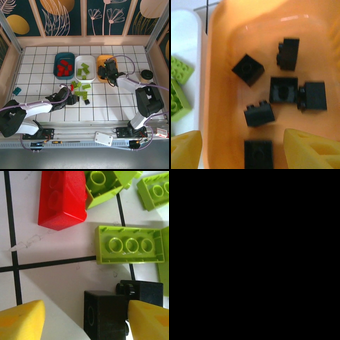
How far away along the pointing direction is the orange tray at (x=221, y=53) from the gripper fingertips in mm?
122
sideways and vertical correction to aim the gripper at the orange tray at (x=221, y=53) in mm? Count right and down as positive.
[-26, -28]
